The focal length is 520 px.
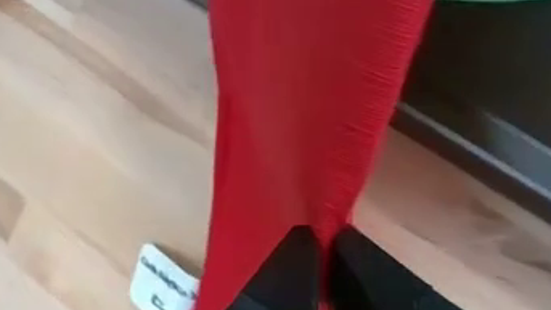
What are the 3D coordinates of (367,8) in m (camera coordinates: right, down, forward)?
(0.016, -0.026, 0.092)

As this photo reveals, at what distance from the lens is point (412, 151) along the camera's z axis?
231 millimetres

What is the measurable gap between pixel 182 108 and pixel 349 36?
17.6 centimetres

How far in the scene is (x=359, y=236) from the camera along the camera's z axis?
0.316ft

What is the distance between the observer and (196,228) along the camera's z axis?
26.8 cm

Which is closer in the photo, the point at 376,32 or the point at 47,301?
the point at 376,32

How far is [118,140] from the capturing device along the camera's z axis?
275 mm

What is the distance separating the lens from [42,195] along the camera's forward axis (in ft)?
0.967

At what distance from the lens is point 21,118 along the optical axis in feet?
0.958

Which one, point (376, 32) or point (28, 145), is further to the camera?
point (28, 145)

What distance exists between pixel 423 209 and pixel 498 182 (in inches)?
1.36

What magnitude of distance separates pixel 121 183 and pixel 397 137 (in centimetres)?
14.6

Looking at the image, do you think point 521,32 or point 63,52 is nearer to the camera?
point 521,32

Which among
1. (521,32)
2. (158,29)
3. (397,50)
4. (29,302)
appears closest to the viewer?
(397,50)

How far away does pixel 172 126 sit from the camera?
26.4 cm

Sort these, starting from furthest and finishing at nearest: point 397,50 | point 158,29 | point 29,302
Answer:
point 29,302 > point 158,29 > point 397,50

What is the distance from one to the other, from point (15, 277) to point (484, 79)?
280 mm

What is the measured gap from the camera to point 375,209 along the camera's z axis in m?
0.240

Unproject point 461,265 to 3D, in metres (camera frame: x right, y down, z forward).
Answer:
(0.083, 0.049, 0.233)

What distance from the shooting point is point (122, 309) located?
289 mm

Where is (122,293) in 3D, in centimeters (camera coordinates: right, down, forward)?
(-8.5, 7.7, 28.7)

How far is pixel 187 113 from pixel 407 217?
0.385ft

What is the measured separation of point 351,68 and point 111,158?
208mm
